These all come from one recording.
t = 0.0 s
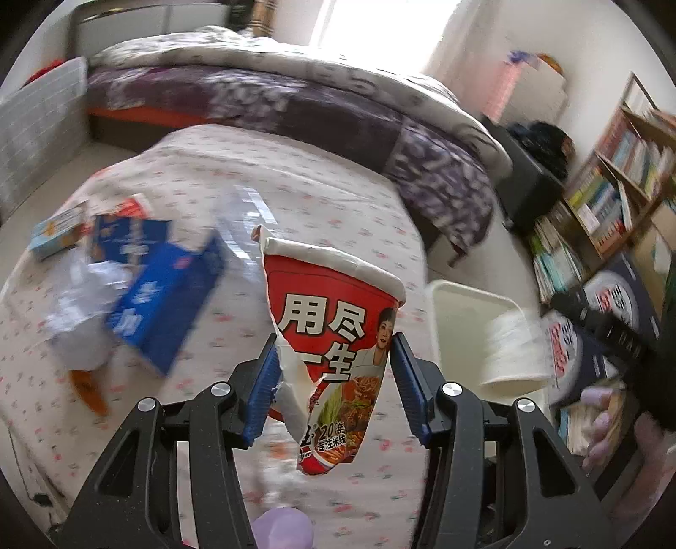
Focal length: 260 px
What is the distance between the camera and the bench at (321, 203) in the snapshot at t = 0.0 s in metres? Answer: around 0.365 meters
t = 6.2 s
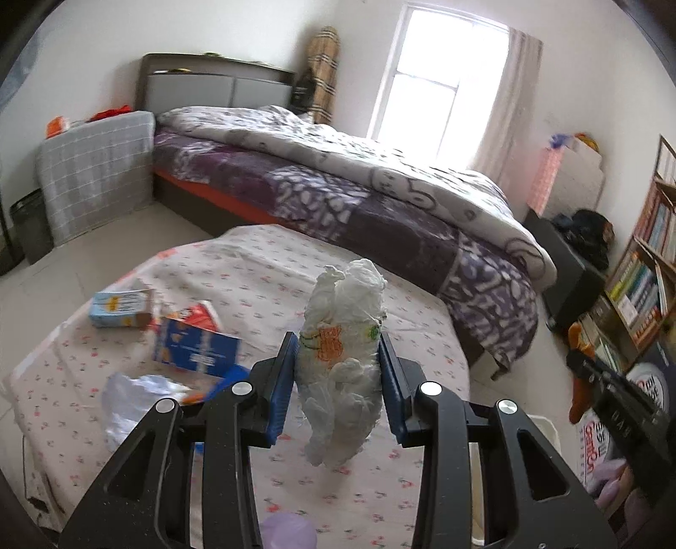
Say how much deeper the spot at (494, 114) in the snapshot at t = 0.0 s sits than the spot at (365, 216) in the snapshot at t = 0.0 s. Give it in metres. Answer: around 1.110 meters
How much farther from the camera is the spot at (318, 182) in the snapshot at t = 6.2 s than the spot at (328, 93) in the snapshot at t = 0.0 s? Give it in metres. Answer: 0.195 meters
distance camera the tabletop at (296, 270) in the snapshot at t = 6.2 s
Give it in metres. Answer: around 0.480 meters
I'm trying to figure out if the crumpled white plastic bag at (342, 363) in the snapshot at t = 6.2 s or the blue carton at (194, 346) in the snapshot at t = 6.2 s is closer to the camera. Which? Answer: the crumpled white plastic bag
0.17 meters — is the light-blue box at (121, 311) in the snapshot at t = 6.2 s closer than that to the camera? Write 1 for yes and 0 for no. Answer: 0
